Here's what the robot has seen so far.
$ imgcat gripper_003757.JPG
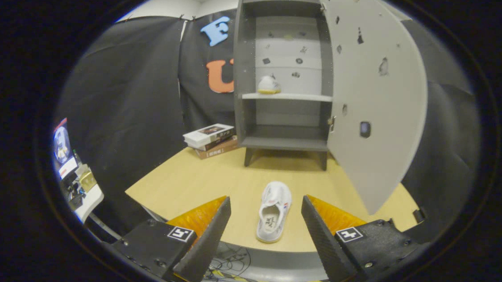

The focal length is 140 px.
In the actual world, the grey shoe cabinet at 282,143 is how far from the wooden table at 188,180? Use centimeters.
41.2
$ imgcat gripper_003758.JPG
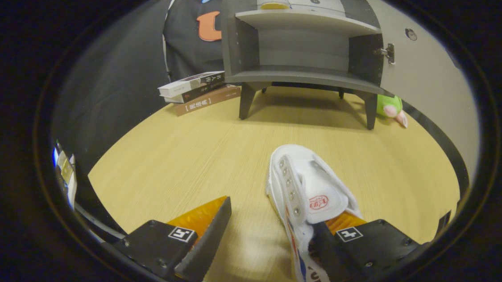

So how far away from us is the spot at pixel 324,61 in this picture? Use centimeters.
40.5
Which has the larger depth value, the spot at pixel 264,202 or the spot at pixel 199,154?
spot at pixel 199,154
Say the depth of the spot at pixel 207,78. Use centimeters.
46.0
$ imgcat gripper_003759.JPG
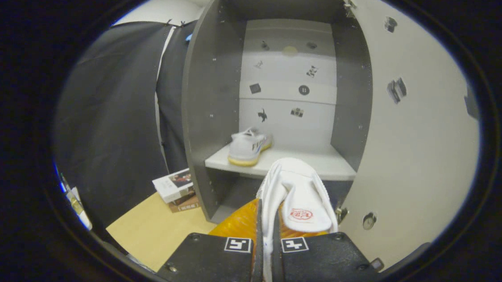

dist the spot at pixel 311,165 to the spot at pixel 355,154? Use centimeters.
11.3
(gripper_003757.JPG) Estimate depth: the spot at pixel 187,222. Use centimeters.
9.1
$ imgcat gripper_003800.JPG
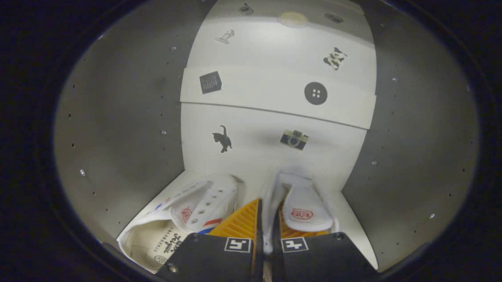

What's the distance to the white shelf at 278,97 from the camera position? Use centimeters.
19.6
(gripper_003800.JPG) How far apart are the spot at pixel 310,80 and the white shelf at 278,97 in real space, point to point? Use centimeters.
5.7
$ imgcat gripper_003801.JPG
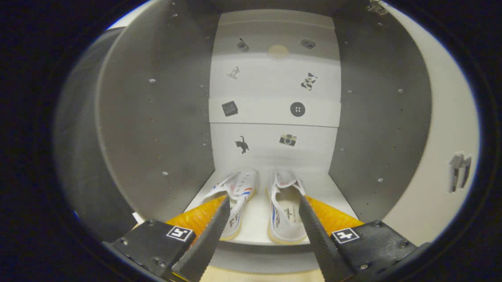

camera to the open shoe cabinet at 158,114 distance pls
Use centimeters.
18.6
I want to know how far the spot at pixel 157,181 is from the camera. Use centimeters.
18.6
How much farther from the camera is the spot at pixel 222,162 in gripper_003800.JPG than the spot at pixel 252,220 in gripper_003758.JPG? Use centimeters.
10.7
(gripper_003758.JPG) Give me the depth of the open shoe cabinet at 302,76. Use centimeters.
25.2
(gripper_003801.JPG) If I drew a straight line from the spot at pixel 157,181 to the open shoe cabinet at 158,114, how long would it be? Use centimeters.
12.1
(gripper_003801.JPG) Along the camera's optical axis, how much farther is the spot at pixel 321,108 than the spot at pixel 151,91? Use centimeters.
16.0
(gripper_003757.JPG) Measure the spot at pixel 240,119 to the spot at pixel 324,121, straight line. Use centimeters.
40.4
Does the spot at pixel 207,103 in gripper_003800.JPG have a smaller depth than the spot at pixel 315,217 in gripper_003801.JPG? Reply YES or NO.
NO.
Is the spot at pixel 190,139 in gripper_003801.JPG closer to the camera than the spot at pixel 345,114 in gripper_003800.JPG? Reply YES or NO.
NO.
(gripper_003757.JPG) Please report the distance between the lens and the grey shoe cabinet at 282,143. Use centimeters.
55.1
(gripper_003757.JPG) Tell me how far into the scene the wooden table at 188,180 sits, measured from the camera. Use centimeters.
51.5
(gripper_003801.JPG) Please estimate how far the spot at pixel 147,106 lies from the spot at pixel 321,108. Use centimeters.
36.5
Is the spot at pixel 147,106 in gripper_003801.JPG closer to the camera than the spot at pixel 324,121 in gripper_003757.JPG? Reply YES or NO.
YES.
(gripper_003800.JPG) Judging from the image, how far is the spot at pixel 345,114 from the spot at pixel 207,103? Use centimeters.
22.0
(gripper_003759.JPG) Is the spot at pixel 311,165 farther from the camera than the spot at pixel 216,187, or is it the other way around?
spot at pixel 216,187
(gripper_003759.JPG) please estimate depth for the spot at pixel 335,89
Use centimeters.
40.1
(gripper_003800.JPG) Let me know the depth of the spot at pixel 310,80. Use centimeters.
18.1
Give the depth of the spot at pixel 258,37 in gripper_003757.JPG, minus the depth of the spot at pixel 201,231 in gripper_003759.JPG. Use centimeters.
18.0
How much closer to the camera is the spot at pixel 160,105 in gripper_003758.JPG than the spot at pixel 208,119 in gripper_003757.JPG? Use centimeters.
27.3
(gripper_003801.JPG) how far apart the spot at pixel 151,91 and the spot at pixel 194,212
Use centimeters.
19.1
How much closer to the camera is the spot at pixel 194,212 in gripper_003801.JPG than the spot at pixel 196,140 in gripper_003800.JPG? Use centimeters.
13.7
